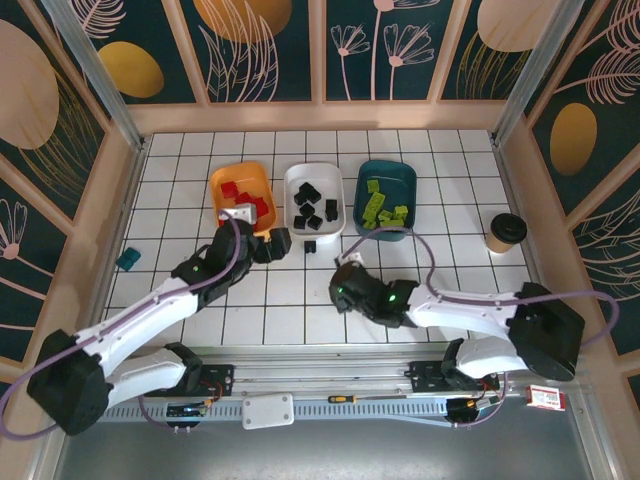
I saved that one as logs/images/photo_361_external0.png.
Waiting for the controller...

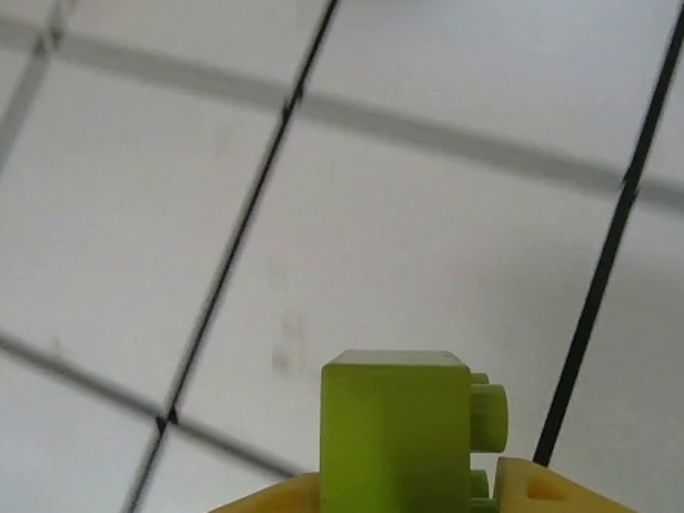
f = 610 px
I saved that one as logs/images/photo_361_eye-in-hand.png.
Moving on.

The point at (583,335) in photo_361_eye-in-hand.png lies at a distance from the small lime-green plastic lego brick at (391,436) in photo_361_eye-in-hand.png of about 98 mm.
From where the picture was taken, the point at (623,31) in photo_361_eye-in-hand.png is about 159 mm away.
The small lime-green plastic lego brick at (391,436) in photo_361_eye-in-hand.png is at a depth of 63 mm.
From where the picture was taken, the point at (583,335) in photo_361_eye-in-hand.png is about 144 mm away.
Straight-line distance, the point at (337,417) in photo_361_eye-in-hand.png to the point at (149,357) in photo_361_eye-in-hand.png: 130 mm.
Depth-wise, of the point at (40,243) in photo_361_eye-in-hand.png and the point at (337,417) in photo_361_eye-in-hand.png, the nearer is the point at (337,417) in photo_361_eye-in-hand.png.
